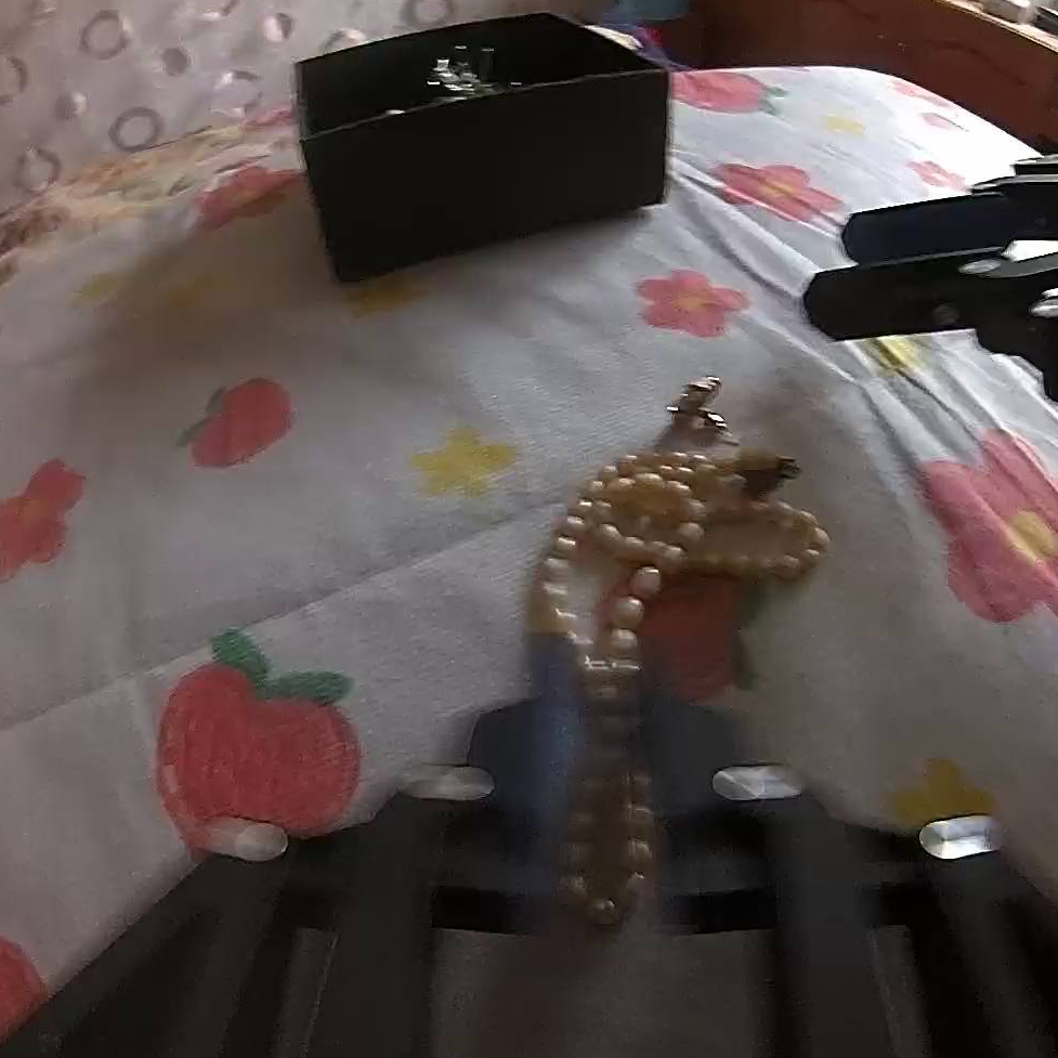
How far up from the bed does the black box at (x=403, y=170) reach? 2.3 inches
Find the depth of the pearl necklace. 5.9 inches
